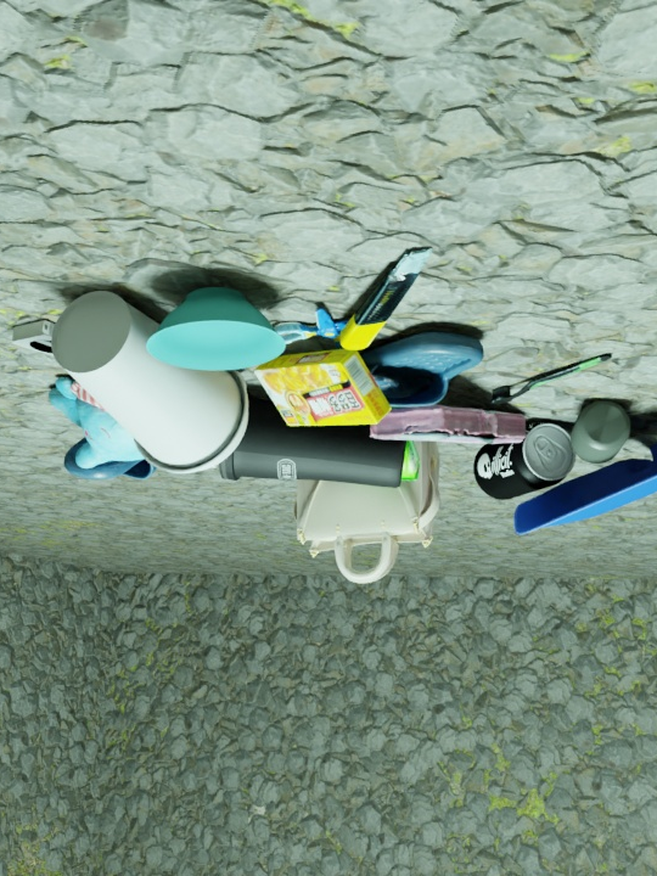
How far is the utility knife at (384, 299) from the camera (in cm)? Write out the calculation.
Edge pixels: (418, 247), (346, 350)
Real size across the view ≈ 10.6 cm
Size in pixels = √((418 − 346)² + (350 − 247)²) = 126 px
Focal length ≈ 1120 px
Distance = focal length × real size ÷ size in pixels = 1120 × 10.6 ÷ 126 = 94.2 cm
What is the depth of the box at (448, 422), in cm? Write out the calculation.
Edge pixels: (371, 425), (527, 432)
Real size across the view ≈ 17.6 cm
Size in pixels = √((527 − 371)² + (432 − 425)²) = 156 px
Distance = focal length × real size ÷ size in pixels = 1120 × 17.6 ÷ 156 = 126.4 cm
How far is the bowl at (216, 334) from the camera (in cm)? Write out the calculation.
Edge pixels: (146, 343), (286, 343)
Real size across the view ≈ 12.4 cm
Size in pixels = 286 − 146 = 140 px
Distance = focal length × real size ÷ size in pixels = 1120 × 12.4 ÷ 140 = 99.2 cm
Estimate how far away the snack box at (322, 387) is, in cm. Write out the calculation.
Edge pixels: (254, 371), (390, 410)
Real size across the view ≈ 14.3 cm
Size in pixels = √((390 − 254)² + (410 − 371)²) = 141 px
Distance = focal length × real size ÷ size in pixels = 1120 × 14.3 ÷ 141 = 113.6 cm
